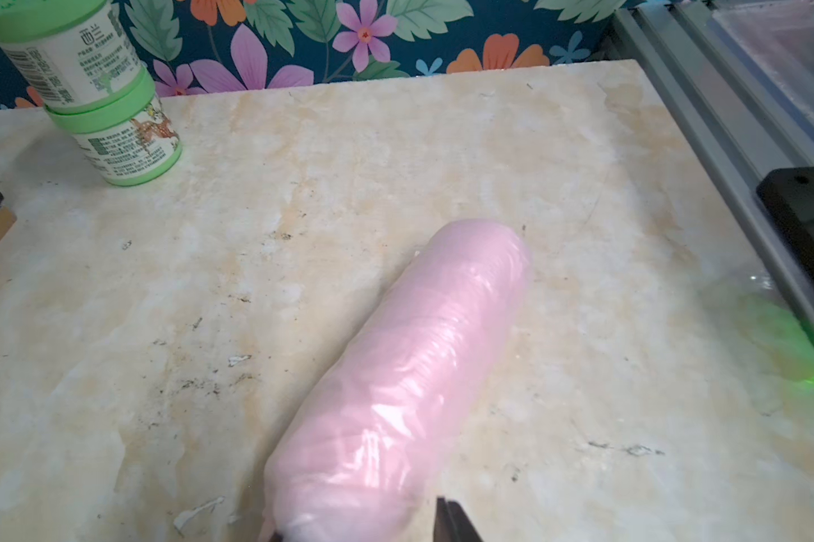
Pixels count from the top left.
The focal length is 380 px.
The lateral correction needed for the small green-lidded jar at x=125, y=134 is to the left.
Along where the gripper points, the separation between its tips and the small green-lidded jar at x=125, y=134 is 8.4 inches.
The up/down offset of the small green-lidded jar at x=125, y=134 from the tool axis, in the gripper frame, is 2.8 inches up.
